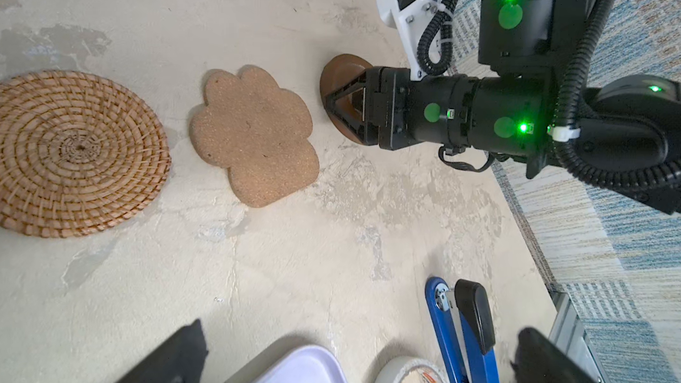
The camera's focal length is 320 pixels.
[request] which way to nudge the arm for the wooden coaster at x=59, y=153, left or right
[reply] left
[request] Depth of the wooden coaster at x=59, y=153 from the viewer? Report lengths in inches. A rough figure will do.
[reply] 8
